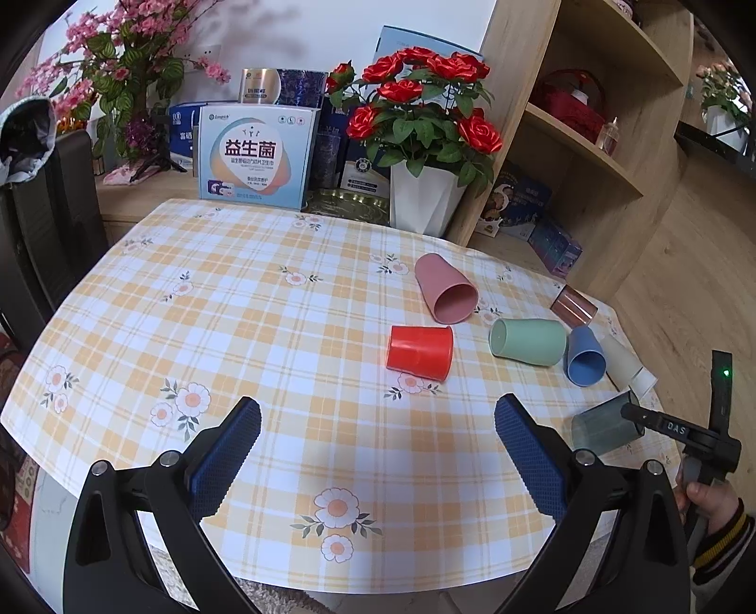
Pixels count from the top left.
- The red cup located at (418,350) width? (Unit: inches) Tell me briefly.
- Probably around 2.6 in.
- Looking at the pink cup located at (437,284), how wide is it? (Unit: inches) Answer in a sentence.
- It's about 2.6 in across.
- Estimate the camera's range to the pink cup located at (437,284). (Unit: inches) Answer in a sentence.
- The depth is 15.3 in.
- How far from the light blue box located at (255,150) is the pink cup located at (437,284)? (Unit: inches) Tell me briefly.
- About 18.9 in, straight-line.
- Could you tell me how far apart the green cup located at (534,342) and the red cup located at (418,350) really are? (Unit: inches) Tell me briefly.
- Best guess: 7.2 in.
- What's the overall length of the pink cup located at (437,284)? (Unit: inches) Tell me briefly.
- Around 4.5 in, longest side.
